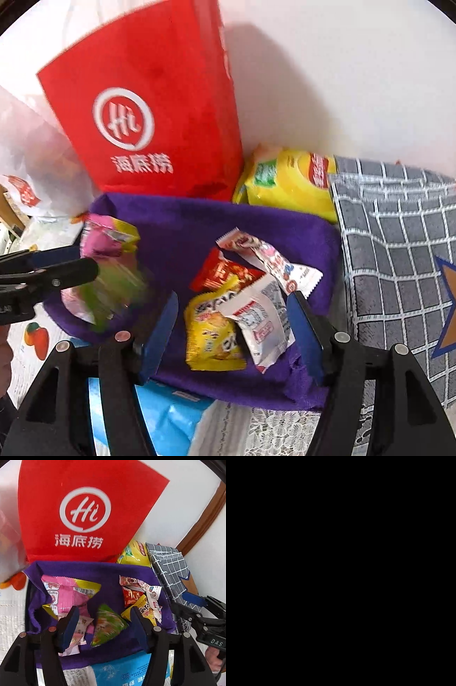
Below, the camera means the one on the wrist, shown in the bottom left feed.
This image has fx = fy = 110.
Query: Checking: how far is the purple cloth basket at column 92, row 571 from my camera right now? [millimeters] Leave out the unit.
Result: 255
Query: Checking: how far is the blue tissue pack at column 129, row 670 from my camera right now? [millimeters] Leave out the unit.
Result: 110
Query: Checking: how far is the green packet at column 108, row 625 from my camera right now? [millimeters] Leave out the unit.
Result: 162
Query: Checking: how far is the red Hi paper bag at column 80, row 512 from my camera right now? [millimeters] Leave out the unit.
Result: 146
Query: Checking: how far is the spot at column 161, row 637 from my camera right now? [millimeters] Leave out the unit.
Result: 61
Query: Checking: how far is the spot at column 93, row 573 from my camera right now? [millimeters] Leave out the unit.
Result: 257
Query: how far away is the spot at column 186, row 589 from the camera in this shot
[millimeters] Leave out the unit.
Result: 378
